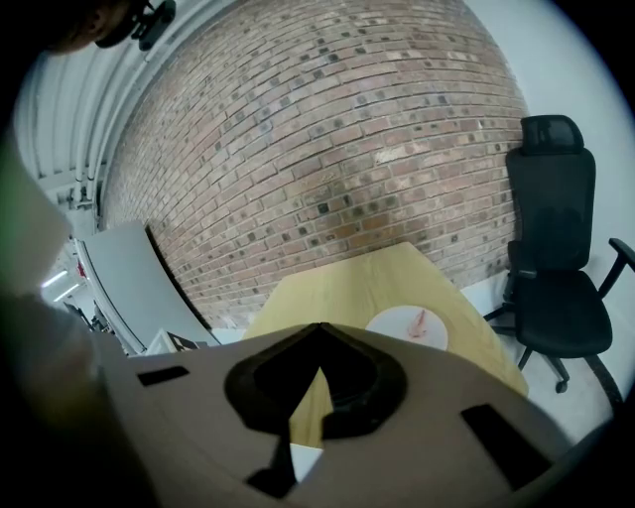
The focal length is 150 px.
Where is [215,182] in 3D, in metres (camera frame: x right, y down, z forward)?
(-0.508, -0.333, 0.616)

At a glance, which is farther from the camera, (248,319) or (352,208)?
(248,319)

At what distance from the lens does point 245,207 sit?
64.7 centimetres

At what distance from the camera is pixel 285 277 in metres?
0.737

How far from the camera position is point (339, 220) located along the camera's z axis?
0.608 meters

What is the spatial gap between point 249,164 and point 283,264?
0.494m

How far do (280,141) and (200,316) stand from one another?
5.054ft

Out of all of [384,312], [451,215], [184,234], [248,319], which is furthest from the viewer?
[248,319]

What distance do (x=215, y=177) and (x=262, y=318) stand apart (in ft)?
2.254

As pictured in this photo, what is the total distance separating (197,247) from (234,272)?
0.305 m

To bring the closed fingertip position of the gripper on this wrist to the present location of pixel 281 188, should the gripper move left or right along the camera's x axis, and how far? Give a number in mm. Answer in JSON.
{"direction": "left", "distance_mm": 149}

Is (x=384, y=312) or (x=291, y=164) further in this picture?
(x=291, y=164)

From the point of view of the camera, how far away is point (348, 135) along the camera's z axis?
18.62 inches

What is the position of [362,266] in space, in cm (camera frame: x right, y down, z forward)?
(16.7, 6.5, 54.9)

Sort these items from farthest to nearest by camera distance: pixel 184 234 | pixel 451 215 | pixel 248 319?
pixel 248 319, pixel 184 234, pixel 451 215

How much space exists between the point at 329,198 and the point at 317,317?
1.438ft

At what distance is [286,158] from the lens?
0.539 meters

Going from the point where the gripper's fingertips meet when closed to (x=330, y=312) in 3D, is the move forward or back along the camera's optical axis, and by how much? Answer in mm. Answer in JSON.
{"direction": "forward", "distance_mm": 284}

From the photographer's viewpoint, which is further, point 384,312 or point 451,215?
point 451,215

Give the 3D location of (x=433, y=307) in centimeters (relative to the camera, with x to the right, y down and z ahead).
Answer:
(24.6, 12.4, 26.2)

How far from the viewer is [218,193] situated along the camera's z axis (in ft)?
2.095

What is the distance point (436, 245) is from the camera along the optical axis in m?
0.575

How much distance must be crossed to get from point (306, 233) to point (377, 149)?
0.449 metres

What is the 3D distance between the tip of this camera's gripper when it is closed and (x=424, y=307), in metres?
0.300

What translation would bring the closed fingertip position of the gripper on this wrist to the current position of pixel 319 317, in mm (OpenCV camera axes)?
(11, 134, 276)

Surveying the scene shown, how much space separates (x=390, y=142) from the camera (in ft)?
1.500

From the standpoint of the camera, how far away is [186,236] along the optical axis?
0.781 m
